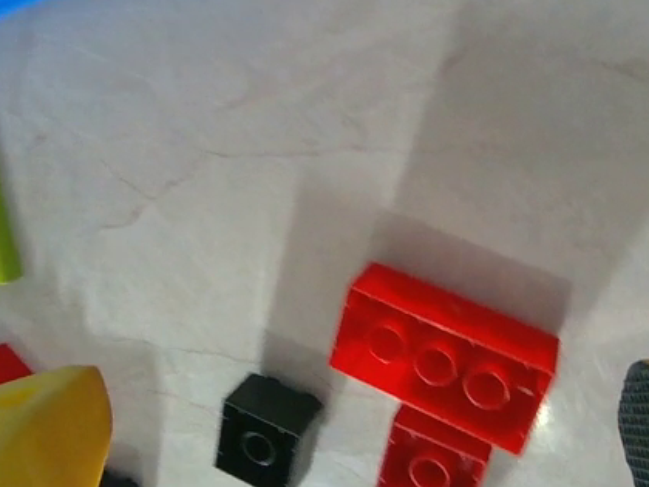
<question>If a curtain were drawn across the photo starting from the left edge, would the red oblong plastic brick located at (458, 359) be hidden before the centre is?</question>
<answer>no</answer>
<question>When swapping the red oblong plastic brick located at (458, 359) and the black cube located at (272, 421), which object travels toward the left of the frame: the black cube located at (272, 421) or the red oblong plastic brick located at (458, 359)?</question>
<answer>the red oblong plastic brick</answer>
